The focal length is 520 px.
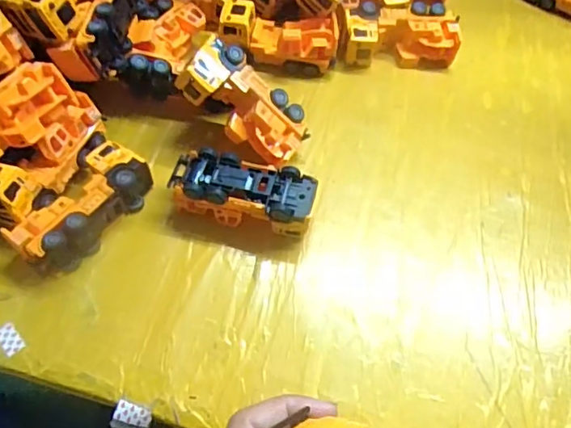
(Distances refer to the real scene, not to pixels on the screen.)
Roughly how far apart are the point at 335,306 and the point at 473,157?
0.598 ft

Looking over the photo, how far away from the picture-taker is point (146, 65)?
1.327 ft

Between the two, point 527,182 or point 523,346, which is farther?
point 527,182

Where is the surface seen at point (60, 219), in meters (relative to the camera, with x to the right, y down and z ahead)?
(-0.150, 0.004, 0.349)

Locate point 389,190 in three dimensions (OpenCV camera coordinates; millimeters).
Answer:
(84, -19, 421)

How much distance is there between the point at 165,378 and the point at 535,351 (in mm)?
252

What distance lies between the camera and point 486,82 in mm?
485

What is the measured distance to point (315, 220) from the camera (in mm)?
403

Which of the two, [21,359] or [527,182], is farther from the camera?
[527,182]

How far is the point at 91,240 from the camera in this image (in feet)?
1.200

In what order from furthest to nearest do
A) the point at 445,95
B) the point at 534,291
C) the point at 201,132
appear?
1. the point at 445,95
2. the point at 201,132
3. the point at 534,291

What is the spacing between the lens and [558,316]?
37.3 cm

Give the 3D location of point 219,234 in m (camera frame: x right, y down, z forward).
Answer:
(-0.049, 0.015, 0.391)

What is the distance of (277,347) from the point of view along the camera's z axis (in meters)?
0.352

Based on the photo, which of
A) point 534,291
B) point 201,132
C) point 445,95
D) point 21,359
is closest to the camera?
point 21,359

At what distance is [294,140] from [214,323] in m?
0.150

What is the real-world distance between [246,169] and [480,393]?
219mm

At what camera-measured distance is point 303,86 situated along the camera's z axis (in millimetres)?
472

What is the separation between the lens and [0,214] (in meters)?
0.372

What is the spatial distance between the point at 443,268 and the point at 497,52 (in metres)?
0.247

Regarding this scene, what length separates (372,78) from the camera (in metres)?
0.479

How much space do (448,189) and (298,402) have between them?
0.237 m

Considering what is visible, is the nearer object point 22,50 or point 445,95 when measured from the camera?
point 22,50
